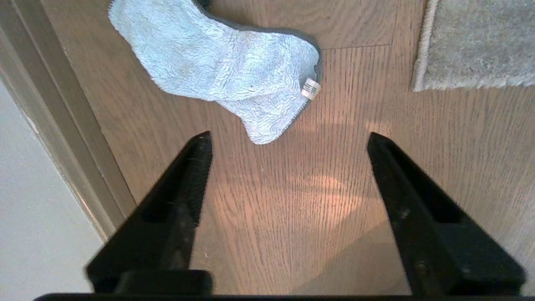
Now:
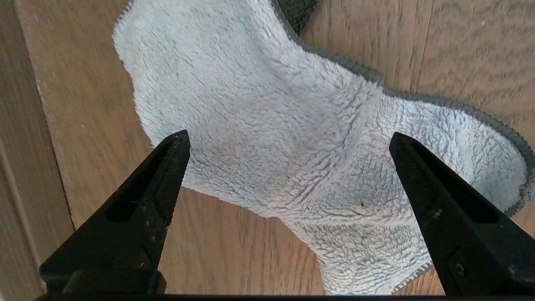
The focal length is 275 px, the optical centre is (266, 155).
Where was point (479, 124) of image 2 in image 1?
[301, 40]
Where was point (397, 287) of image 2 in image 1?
[284, 130]
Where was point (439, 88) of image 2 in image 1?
[281, 24]
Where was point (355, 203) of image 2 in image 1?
[248, 86]
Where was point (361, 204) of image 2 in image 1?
[251, 86]
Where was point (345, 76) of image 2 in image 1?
[226, 28]
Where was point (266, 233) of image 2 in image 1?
[216, 116]
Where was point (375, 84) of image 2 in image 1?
[238, 30]
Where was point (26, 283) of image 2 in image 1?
[90, 166]
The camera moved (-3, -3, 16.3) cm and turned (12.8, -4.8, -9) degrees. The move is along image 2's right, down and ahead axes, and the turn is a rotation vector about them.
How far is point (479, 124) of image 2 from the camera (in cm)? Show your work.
In image 1: (301, 40)
Lens distortion: small
Without the rotation = (301, 40) rotated by (-12.8, 4.8, 9) degrees = (334, 114)
Disparity in x = 334 − 479 = -145 px
Pixels from centre = 334 − 266 = 68 px
Depth = (focal length × move right − pixels from centre × move ahead) ÷ disparity = (275 × (-3) − 68 × 16.3) ÷ (-145) = (-825 − 1108.4) ÷ (-145) = -1933.4 ÷ (-145) = 13.3 cm
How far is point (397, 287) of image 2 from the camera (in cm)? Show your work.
In image 1: (284, 130)
Lens distortion: small
Without the rotation = (284, 130) rotated by (-12.8, 4.8, 9) degrees = (306, 197)
Disparity in x = 306 − 397 = -91 px
Pixels from centre = 306 − 266 = 40 px
Depth = (focal length × move right − pixels from centre × move ahead) ÷ disparity = (275 × (-3) − 40 × 16.3) ÷ (-91) = (-825 − 652) ÷ (-91) = -1477 ÷ (-91) = 16.2 cm
